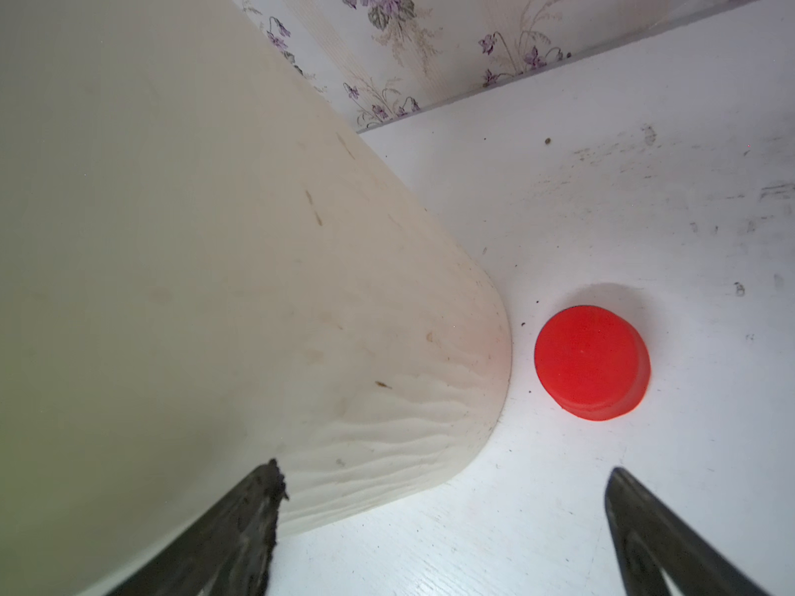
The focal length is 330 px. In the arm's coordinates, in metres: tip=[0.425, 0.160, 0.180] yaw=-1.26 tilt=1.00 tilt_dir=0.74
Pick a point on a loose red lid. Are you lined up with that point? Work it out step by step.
Loose red lid: pixel (591, 361)
Going straight down, the gripper lands at: (577, 466)
Error right in the picture: about 0.025 m
Error up in the picture: about 0.057 m
Picture right, in the arm's axes = (cos(yaw), sin(yaw)) = (cos(-1.26), sin(-1.26)) = (0.306, -0.952)
Picture up, in the arm's axes = (-sin(yaw), cos(yaw)) = (0.952, 0.306)
Move = error right * picture right + error up * picture up = 0.025 * (0.306, -0.952) + 0.057 * (0.952, 0.306) = (0.062, -0.006) m
Target = tip + move = (0.425, 0.160) + (0.062, -0.006) = (0.487, 0.154) m
Length of the move = sqrt(0.062^2 + (-0.006)^2) = 0.062 m
Lined up (within 0.02 m)? 0.062 >= 0.02, so no
